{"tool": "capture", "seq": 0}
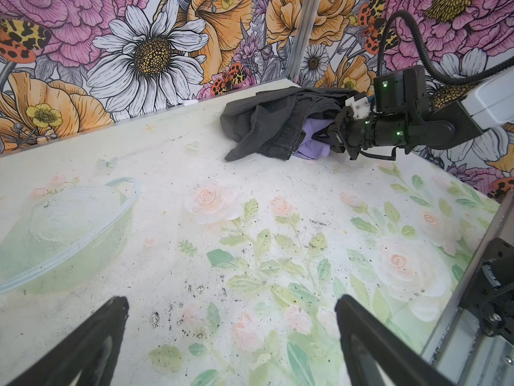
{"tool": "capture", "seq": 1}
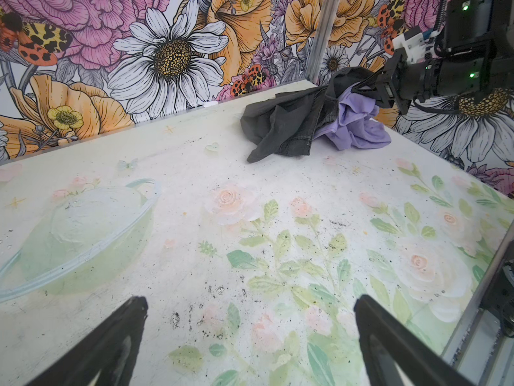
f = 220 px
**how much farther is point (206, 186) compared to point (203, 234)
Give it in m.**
0.07

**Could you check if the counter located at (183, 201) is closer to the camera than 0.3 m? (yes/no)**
No.

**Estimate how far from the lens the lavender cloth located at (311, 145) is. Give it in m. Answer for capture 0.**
0.56

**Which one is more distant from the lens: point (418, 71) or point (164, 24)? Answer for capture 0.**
point (164, 24)

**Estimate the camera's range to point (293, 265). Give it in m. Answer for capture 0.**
0.38

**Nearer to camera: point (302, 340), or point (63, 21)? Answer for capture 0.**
point (302, 340)

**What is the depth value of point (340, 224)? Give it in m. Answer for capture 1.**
0.43

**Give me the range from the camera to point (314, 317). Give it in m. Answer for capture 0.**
0.33

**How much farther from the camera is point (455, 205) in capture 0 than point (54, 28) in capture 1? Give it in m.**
0.15

